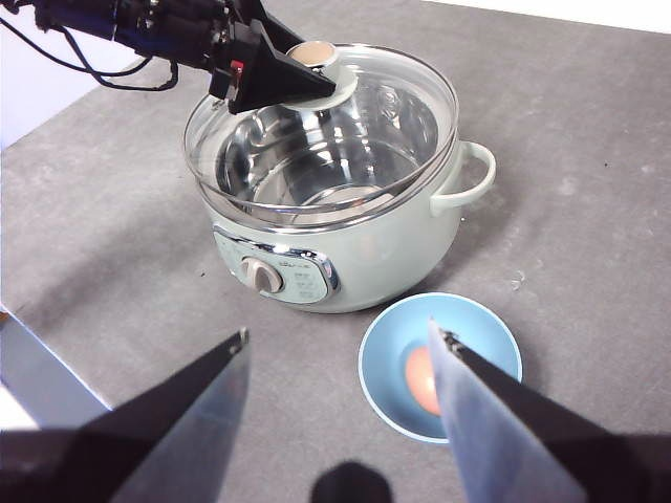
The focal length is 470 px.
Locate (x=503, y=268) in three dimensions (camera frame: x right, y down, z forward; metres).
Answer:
(0.156, 0.018, 0.461)

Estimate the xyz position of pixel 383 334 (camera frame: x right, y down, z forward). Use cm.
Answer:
(3.2, 7.0, 38.9)

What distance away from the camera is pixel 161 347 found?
0.469 m

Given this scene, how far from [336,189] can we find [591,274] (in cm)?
27.0

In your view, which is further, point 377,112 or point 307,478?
point 377,112

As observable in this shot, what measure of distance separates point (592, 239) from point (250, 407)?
36.1cm

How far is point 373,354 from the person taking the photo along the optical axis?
38.0 cm

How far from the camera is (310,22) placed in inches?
33.56

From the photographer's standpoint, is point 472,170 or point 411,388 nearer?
point 411,388

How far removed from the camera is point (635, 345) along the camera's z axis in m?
0.393

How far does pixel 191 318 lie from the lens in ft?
1.595

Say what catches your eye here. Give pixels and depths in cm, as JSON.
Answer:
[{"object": "egg", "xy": [421, 380], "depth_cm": 37.0}]

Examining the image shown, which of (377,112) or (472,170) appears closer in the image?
(377,112)

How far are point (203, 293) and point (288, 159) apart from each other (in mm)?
168

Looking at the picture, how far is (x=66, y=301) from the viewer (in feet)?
1.733

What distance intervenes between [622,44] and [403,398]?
589 millimetres

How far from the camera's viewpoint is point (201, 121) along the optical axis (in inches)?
17.54

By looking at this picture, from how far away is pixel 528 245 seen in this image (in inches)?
18.64
